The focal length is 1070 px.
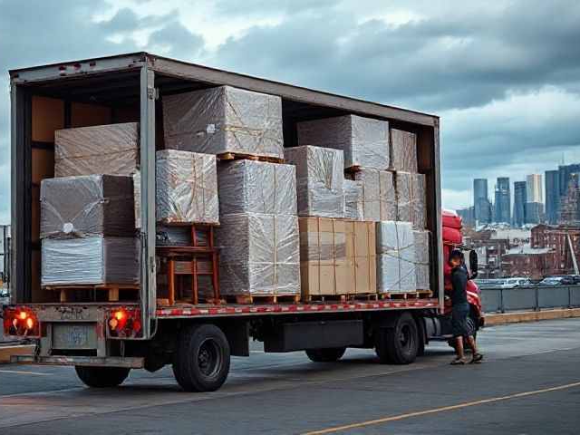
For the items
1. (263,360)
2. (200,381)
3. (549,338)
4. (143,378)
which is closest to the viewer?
(200,381)

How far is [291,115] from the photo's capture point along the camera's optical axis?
17.7 metres

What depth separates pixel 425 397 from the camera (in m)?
12.9

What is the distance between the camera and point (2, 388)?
49.3 feet

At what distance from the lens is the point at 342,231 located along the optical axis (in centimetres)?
1620

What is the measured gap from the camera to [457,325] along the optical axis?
17876 mm

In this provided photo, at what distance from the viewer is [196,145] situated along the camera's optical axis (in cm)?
1434

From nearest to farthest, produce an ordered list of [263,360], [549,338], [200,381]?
[200,381] < [263,360] < [549,338]

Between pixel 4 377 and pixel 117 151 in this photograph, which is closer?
pixel 117 151

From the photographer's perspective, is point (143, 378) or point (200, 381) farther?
point (143, 378)

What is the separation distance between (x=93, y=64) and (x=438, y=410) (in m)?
6.06

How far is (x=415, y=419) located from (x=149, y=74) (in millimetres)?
5225

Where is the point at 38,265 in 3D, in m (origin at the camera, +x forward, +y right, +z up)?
(14.67, -3.46, -0.65)

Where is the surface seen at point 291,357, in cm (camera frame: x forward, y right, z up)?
(2081, 3, -272)

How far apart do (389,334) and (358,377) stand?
200 centimetres

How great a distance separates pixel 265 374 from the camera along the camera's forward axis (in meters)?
16.9

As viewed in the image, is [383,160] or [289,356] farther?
[289,356]

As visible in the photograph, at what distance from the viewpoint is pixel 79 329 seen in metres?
13.3

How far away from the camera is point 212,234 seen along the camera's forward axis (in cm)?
1420

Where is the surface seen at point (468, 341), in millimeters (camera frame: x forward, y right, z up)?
(17799, 2956, -2054)

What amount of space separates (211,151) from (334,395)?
359 cm

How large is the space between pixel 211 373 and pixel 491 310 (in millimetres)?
21058

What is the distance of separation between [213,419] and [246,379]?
16.7ft
